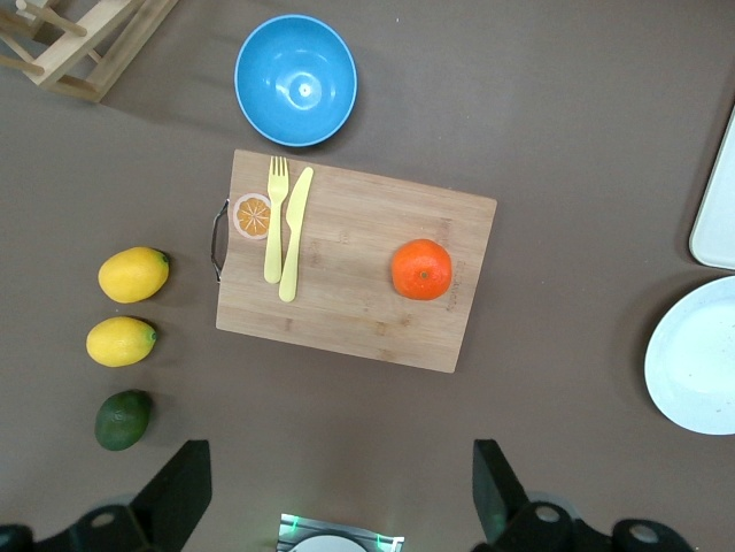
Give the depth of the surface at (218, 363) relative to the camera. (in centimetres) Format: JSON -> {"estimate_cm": 62.1}
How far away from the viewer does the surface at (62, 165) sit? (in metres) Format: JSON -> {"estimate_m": 0.561}
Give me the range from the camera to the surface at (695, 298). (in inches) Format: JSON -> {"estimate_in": 22.3}
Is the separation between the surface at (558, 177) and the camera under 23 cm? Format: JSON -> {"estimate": false}
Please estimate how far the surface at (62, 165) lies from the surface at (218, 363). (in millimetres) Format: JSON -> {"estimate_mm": 324}
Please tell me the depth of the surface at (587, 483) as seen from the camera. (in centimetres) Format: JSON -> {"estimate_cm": 65.5}
